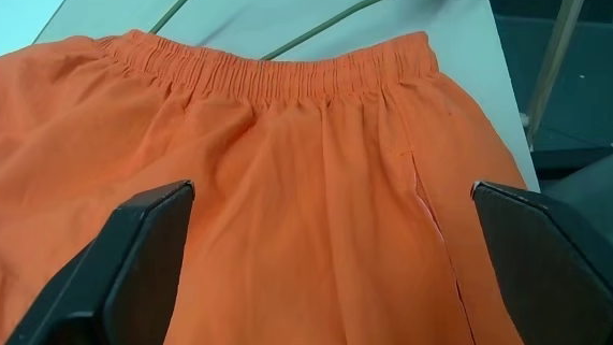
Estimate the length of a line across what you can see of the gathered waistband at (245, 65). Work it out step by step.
True size ≈ 19.3 cm
Edges: (127, 65), (436, 67)
Apparent size = √((436 - 127)² + (67 - 65)²) = 309 px
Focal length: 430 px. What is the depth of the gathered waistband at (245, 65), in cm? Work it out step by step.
Depth = focal length × true size / apparent size = 430 × 19.3 / 309 = 26.9 cm
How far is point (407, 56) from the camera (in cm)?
24.5
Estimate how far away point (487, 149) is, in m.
0.20
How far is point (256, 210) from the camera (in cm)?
21.2
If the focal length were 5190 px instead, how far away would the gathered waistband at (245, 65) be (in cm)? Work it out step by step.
Depth = focal length × true size / apparent size = 5190 × 19.3 / 309 = 324.2 cm
